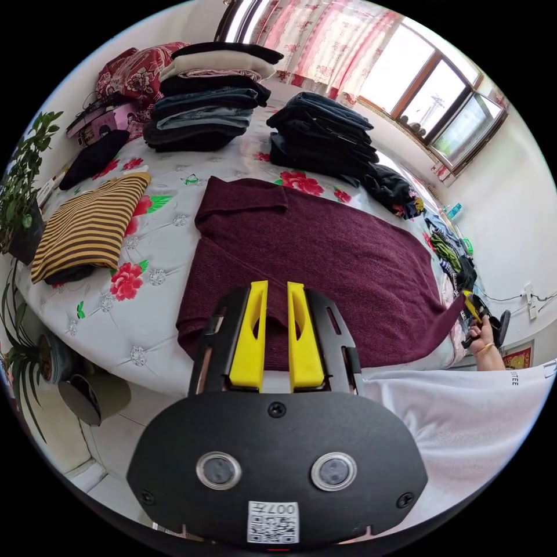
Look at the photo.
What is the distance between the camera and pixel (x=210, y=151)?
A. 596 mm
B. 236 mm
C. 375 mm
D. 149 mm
C. 375 mm
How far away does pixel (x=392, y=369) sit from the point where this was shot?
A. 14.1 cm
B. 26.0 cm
B. 26.0 cm
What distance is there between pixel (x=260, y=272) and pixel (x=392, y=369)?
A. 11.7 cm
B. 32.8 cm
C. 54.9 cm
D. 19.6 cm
B. 32.8 cm
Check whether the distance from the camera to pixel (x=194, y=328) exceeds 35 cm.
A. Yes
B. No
B. No
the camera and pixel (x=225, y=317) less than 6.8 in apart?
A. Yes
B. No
A. Yes
